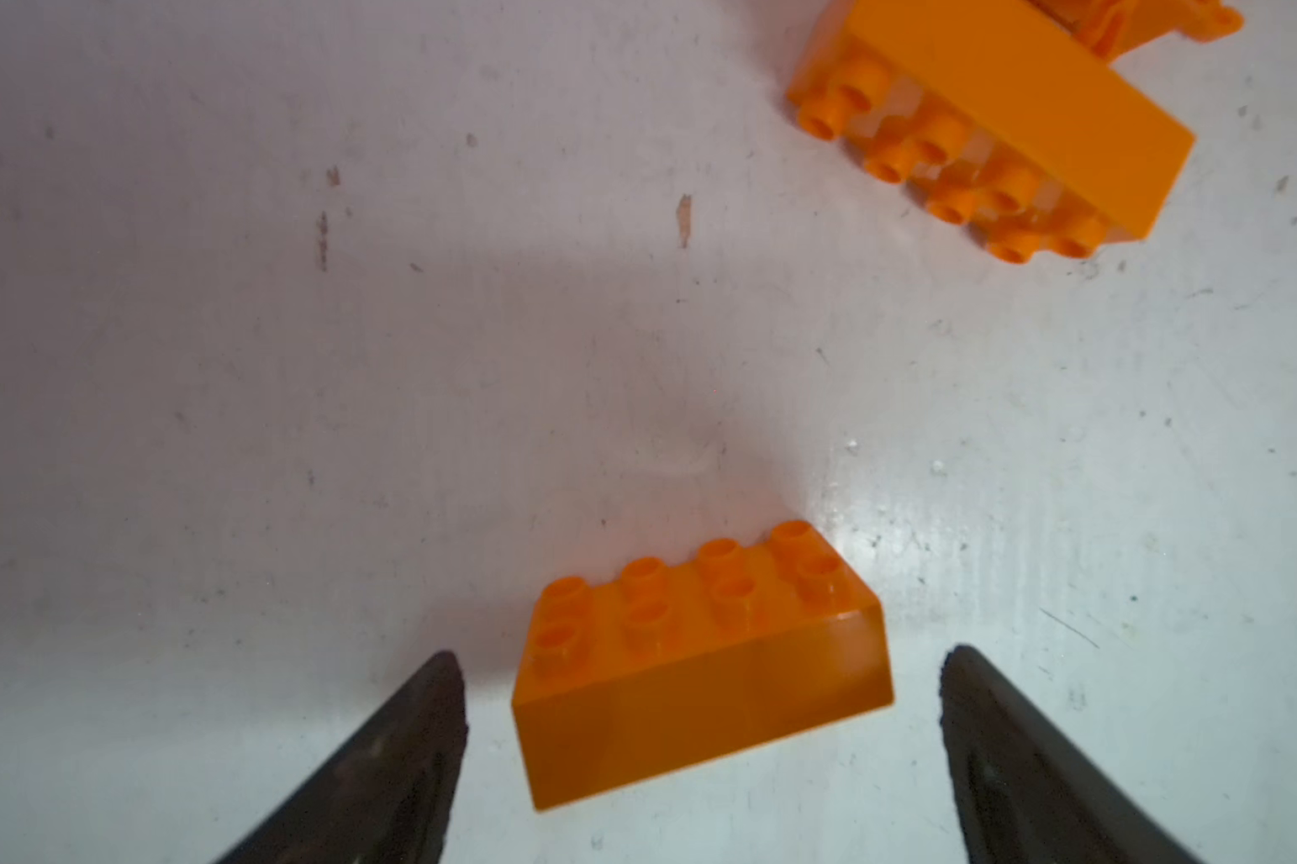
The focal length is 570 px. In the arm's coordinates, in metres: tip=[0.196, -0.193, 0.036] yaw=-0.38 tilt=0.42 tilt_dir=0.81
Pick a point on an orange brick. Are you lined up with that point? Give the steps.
Orange brick: pixel (703, 710)
Spot straight below the gripper: (690, 693)
Error right in the image ~ 0.002 m
Error up in the image ~ -0.003 m
Image right, in the arm's axes = (cos(yaw), sin(yaw)) = (cos(-0.38), sin(-0.38)) = (0.929, -0.371)
Image up, in the arm's axes = (-sin(yaw), cos(yaw)) = (0.371, 0.929)
Move = error right * image right + error up * image up = 0.002 * (0.929, -0.371) + (-0.003) * (0.371, 0.929) = (0.001, -0.004) m
Goal = tip + move = (0.196, -0.193) + (0.001, -0.004) = (0.197, -0.197) m
Length of the move = sqrt(0.001**2 + (-0.004)**2) = 0.004 m
Lined up (within 0.02 m)? 0.004 < 0.02, so yes
